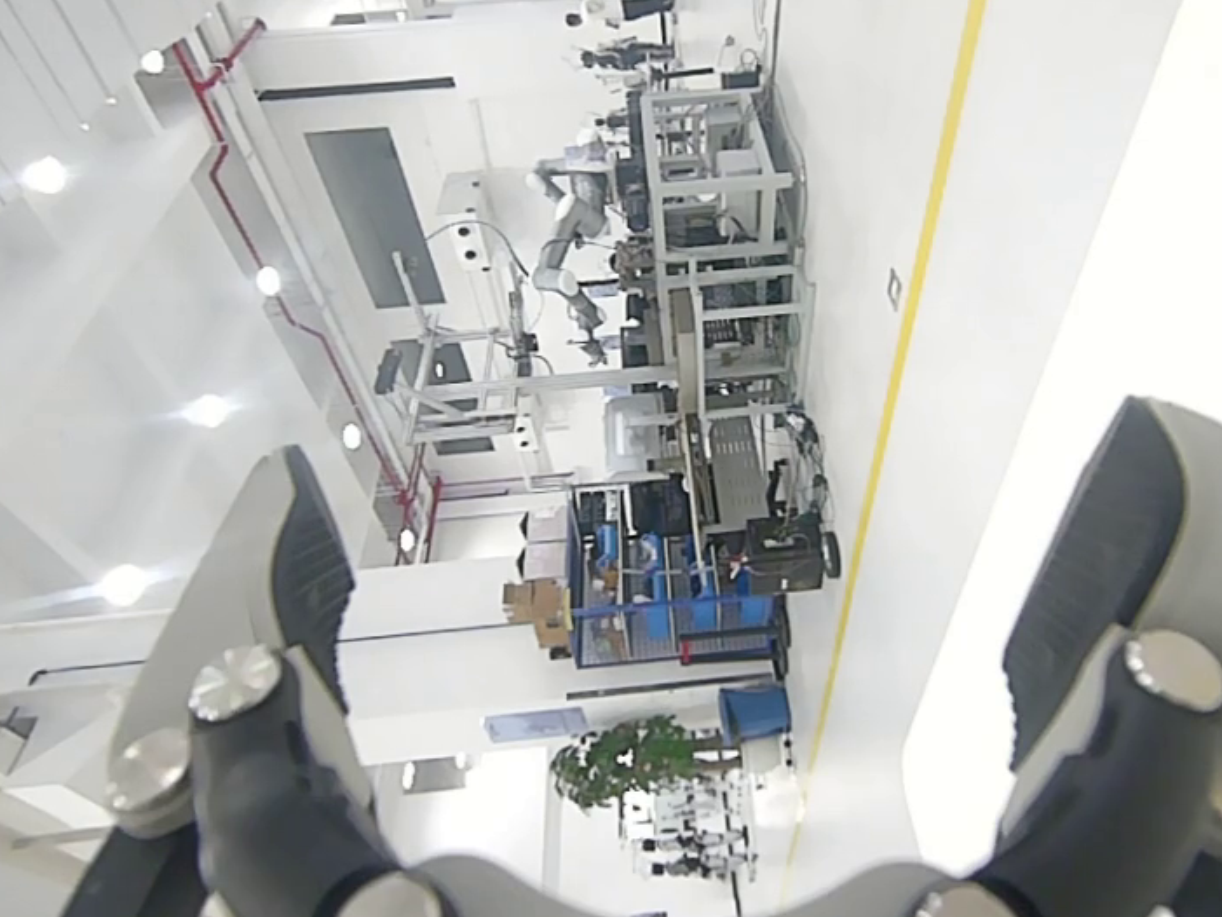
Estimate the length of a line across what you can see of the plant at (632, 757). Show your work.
Actual size ≈ 111.8 cm
Opposite edges: (554, 783), (693, 737)
Size in the image = √((693 - 554)² + (783 - 737)²) = 146 px
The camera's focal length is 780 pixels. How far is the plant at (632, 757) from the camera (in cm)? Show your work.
Distance from the camera = focal length · actual size / size in the image = 780 · 111.8 / 146 = 597.3 cm
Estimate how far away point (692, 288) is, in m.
4.25
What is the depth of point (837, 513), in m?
3.93
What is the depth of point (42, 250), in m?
4.75
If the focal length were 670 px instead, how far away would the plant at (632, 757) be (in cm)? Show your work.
Distance from the camera = focal length · actual size / size in the image = 670 · 111.8 / 146 = 513.1 cm
